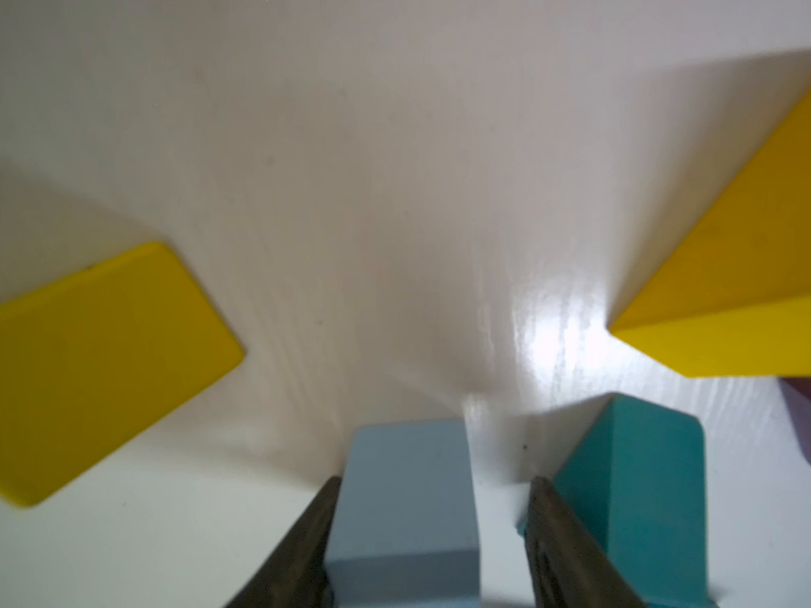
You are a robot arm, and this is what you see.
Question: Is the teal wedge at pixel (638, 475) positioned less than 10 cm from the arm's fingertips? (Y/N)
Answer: Y

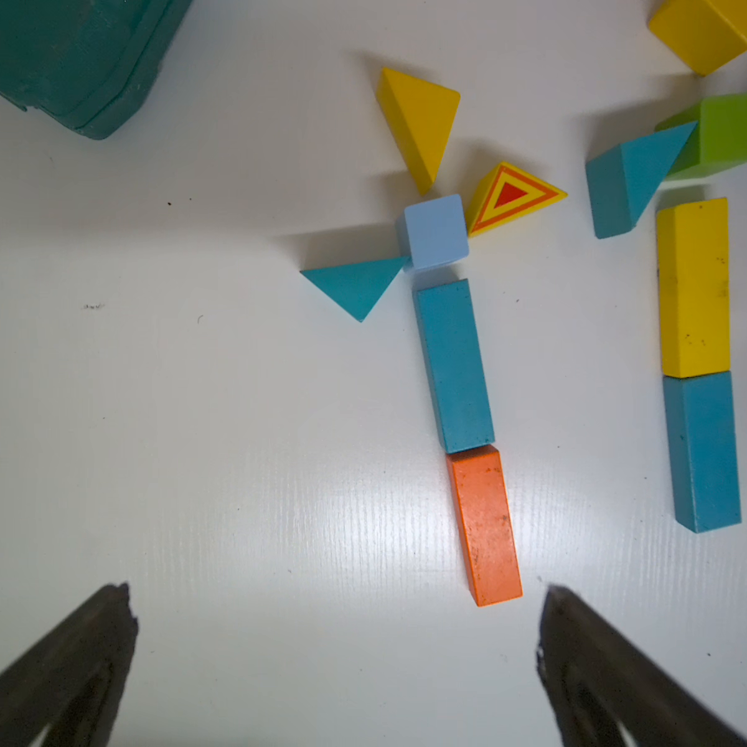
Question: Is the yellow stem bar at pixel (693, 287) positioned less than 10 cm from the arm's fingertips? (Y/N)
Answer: N

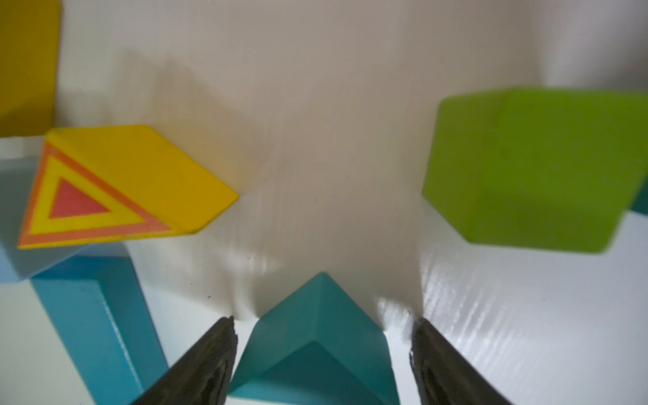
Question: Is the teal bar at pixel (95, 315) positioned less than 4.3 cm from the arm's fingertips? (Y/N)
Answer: N

